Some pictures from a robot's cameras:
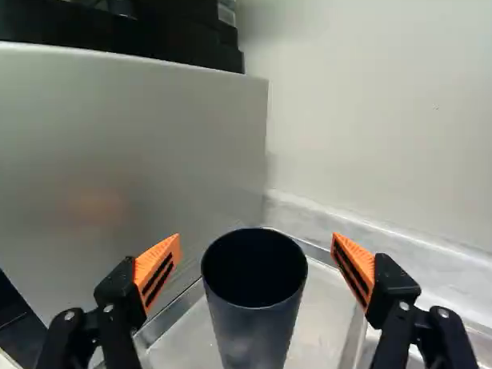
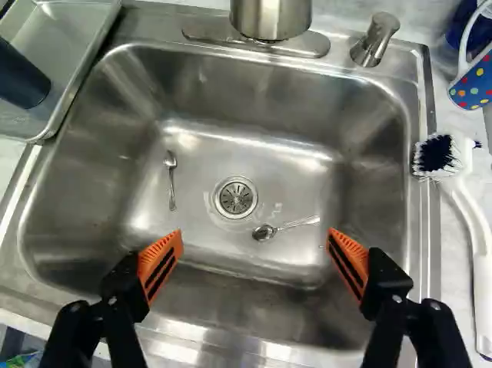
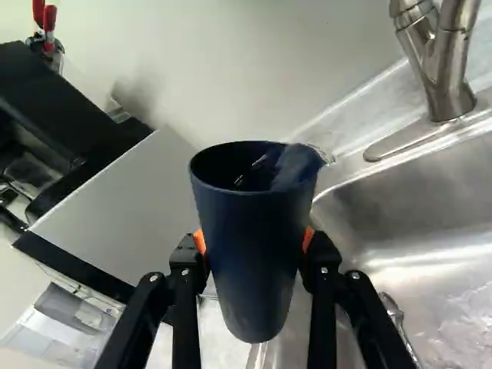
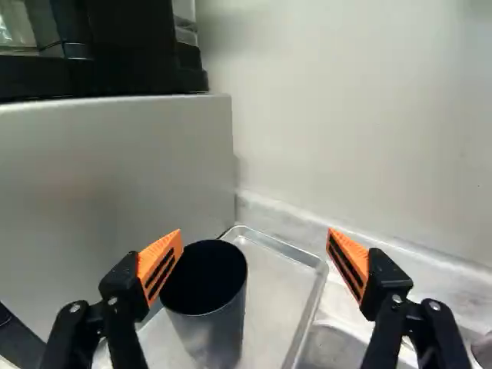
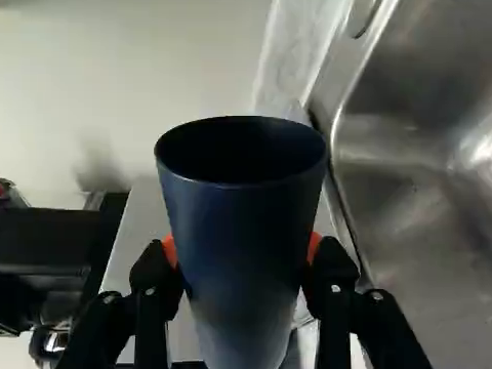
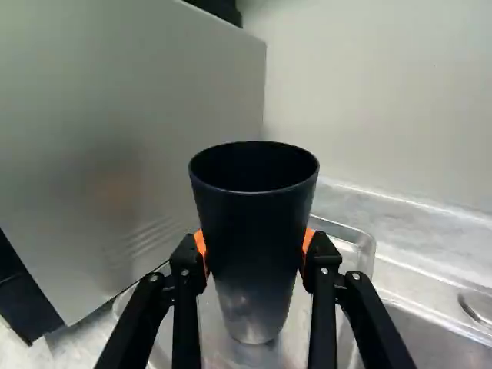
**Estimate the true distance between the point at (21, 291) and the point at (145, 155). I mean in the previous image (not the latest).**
Approx. 37 cm.

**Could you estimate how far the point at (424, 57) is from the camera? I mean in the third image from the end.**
Approx. 23 cm.

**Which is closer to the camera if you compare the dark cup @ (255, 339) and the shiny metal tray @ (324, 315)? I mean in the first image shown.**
The dark cup.

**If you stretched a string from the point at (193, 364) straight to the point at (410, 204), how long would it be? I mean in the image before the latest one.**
Approx. 38 cm.

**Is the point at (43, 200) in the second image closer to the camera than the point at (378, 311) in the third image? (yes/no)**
No.

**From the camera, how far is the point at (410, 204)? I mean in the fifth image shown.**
Approx. 33 cm.

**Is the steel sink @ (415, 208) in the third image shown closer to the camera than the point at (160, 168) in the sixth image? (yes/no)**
No.

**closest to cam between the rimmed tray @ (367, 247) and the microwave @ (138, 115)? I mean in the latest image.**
The microwave.

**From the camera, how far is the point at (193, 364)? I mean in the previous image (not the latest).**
Approx. 35 cm.

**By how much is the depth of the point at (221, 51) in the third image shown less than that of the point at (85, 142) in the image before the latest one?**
15 cm.

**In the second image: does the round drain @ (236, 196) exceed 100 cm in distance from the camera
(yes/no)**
No.

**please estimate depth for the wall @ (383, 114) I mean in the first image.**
Approx. 30 cm.

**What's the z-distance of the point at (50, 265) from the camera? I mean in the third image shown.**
Approx. 26 cm.

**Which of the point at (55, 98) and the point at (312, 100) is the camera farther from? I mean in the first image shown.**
The point at (312, 100).

